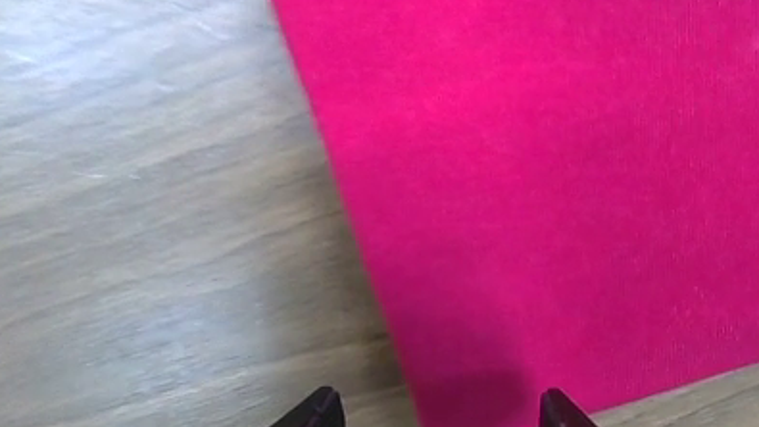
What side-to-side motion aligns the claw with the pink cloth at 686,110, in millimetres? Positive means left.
-49

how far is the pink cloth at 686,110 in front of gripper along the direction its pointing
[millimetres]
44

